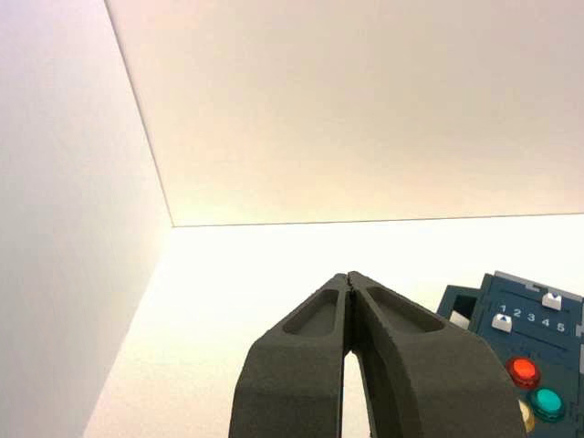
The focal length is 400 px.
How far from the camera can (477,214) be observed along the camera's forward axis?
2.279ft

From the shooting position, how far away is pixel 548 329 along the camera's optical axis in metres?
0.40

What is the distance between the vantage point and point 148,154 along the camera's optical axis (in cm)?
65.5

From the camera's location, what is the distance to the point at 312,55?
55.8 centimetres

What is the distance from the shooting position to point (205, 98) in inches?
23.81

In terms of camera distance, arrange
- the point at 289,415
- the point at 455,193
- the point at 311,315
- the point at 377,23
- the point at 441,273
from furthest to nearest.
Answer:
the point at 455,193, the point at 441,273, the point at 377,23, the point at 311,315, the point at 289,415

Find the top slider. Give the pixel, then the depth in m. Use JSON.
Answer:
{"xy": [552, 302], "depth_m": 0.424}

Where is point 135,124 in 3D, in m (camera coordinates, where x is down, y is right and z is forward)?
(-0.143, -0.236, 0.619)

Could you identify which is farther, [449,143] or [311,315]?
[449,143]

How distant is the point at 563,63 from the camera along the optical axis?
53.6cm

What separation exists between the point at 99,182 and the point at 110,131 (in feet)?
0.25

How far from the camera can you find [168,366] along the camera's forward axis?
0.52m

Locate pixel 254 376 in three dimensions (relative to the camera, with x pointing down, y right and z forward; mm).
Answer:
(29, -7, 73)

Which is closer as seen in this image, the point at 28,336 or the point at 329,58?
the point at 28,336

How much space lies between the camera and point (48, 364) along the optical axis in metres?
0.43

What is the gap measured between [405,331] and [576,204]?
760mm

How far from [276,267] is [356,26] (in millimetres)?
374

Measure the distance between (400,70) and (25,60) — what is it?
0.45 m
